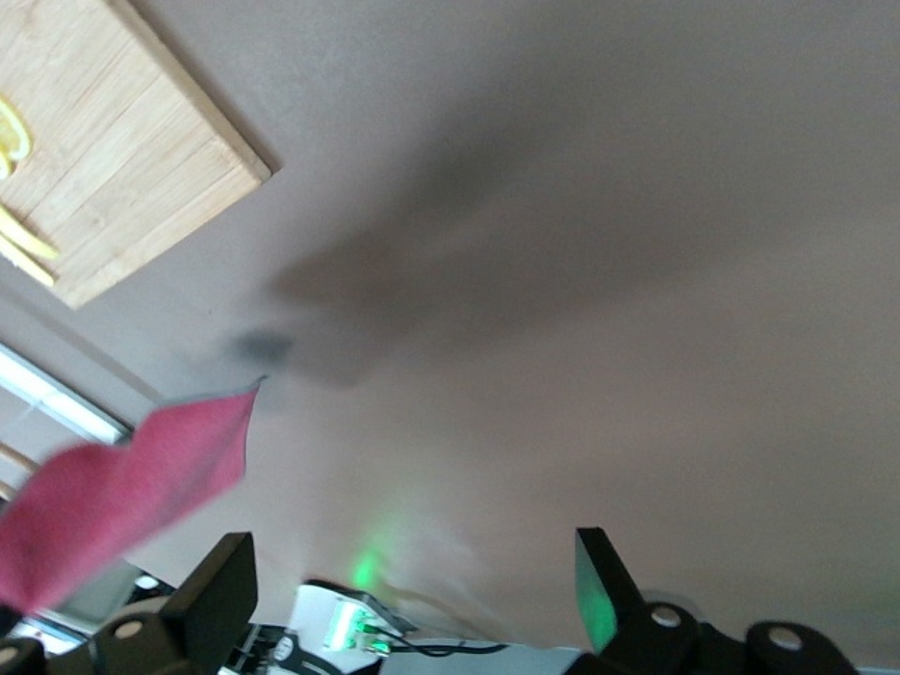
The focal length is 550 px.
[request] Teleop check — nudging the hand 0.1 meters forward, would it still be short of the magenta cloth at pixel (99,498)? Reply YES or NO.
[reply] YES.
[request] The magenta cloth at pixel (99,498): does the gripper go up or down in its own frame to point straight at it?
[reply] Down.
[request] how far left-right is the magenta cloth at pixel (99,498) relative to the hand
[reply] Left by 0.239 meters.
